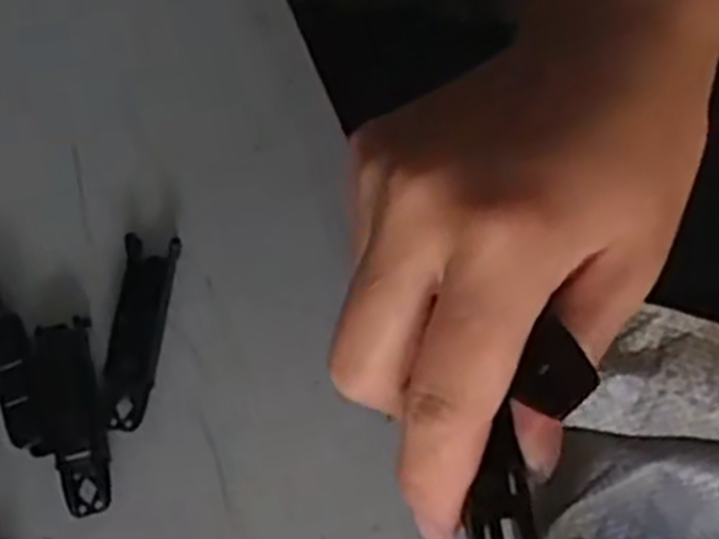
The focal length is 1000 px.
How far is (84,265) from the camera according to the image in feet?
1.128

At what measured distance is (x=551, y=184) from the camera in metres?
0.211

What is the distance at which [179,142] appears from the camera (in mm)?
366

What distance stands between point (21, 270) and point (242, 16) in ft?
0.413

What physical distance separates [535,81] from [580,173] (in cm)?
3.1

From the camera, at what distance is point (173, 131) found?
1.209ft

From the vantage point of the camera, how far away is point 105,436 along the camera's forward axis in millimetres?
312

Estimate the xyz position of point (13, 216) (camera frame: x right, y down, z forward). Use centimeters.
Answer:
(-12.4, -1.9, 35.4)

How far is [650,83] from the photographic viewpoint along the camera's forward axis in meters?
0.234

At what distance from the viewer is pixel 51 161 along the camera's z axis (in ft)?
1.219

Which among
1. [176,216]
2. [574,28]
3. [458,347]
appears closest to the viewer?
[458,347]

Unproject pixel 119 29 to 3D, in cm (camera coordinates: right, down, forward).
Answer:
(-9.5, -9.5, 39.2)

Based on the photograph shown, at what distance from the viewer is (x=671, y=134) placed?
0.236 metres

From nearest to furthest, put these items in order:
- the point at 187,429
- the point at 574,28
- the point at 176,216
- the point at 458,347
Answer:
the point at 458,347
the point at 574,28
the point at 187,429
the point at 176,216

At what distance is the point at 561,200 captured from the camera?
21.1cm

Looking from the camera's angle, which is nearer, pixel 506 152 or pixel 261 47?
pixel 506 152

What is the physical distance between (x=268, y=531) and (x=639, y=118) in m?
0.164

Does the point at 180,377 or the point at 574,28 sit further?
the point at 180,377

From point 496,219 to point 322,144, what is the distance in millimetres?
144

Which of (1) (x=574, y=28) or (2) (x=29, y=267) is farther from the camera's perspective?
(2) (x=29, y=267)

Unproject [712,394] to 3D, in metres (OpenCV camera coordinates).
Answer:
(0.141, 0.050, 0.404)

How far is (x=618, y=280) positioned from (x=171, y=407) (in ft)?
0.500

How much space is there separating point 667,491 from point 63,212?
28.4 cm
